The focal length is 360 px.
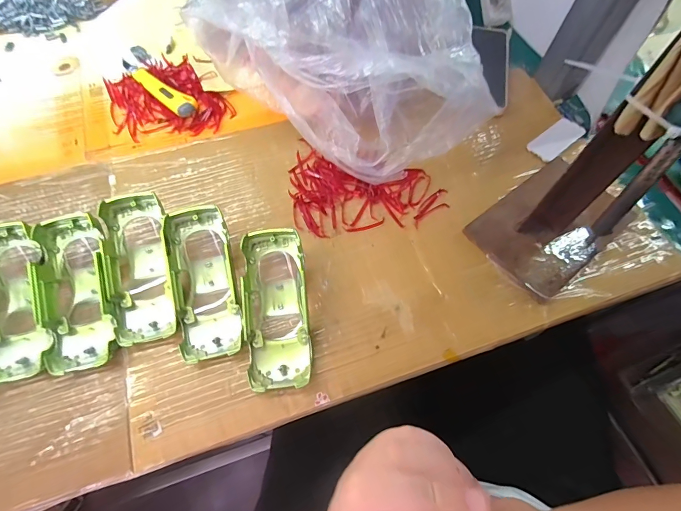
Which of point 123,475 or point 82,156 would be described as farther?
point 82,156

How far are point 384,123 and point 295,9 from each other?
0.118m

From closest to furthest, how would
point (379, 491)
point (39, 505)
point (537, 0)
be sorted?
point (379, 491) < point (39, 505) < point (537, 0)

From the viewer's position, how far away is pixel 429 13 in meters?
0.310

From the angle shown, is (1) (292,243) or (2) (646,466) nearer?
(1) (292,243)

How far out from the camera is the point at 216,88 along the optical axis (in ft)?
1.450

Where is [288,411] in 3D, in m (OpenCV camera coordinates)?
(-0.043, 0.127, 0.294)

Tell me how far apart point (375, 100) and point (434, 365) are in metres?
0.240

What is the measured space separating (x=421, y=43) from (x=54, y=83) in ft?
1.509

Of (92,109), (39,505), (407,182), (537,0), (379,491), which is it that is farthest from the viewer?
(537,0)

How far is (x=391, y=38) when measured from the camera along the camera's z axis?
309 millimetres

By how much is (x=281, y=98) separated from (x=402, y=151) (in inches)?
4.80

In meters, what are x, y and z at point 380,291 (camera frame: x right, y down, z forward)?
(0.038, 0.034, 0.338)

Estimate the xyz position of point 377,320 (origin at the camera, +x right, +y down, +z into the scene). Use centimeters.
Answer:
(3.4, 5.8, 32.6)

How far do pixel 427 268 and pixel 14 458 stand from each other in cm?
37.3

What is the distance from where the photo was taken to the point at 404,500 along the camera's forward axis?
0.427 ft

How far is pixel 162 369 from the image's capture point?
30.5 cm

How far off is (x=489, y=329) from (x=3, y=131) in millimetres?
573

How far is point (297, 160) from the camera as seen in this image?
0.403 metres

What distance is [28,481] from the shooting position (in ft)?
0.899

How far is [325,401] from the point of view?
0.298 meters

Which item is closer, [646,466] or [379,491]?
[379,491]

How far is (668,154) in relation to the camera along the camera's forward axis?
213mm
